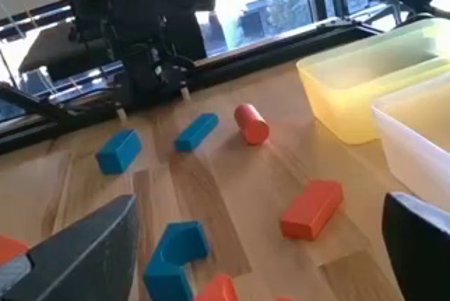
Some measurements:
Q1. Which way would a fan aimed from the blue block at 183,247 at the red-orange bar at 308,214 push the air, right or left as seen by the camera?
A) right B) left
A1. A)

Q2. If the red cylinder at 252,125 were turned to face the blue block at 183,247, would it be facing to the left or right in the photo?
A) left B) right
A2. A)

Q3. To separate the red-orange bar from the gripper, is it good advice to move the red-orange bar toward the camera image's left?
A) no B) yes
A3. A)

